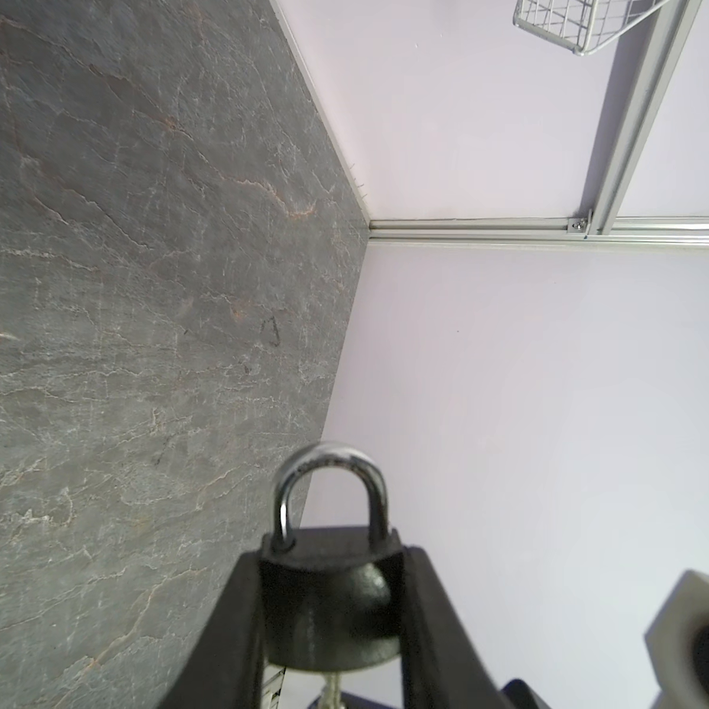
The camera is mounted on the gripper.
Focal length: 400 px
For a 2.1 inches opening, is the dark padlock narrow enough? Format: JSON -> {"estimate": true}
